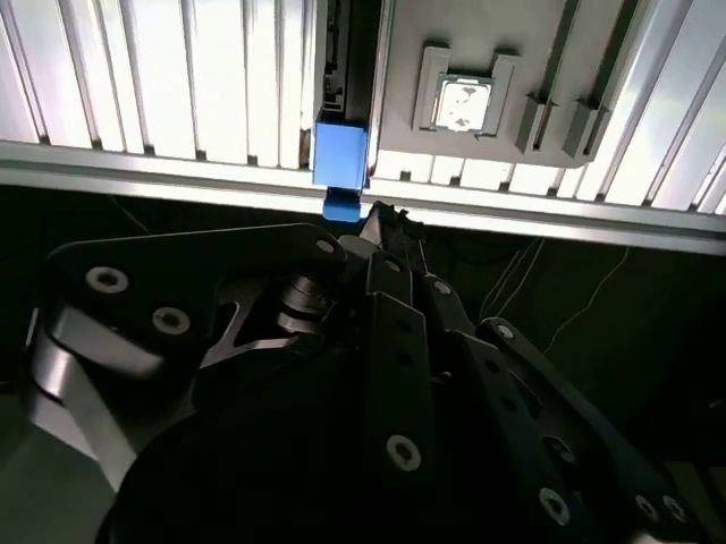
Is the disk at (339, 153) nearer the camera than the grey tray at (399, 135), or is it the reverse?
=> disk
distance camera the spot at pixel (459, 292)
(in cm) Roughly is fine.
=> 145
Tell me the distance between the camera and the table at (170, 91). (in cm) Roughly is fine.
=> 32
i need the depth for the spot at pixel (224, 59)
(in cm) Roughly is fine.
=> 31
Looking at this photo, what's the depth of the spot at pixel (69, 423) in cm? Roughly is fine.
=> 8
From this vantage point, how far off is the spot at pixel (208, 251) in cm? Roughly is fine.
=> 9
